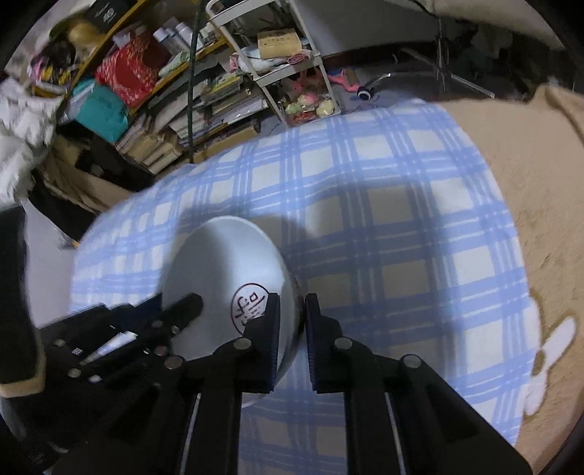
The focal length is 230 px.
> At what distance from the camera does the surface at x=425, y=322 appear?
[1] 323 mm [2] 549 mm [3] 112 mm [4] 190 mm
[3]
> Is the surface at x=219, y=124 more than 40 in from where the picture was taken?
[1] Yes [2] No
[2]
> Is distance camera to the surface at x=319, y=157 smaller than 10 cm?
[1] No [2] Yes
[1]
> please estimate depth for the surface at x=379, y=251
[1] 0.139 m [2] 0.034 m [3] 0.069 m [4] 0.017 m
[1]
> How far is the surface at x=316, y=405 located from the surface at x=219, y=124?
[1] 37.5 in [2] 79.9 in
[1]
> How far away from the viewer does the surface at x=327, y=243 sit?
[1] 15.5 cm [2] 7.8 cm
[1]
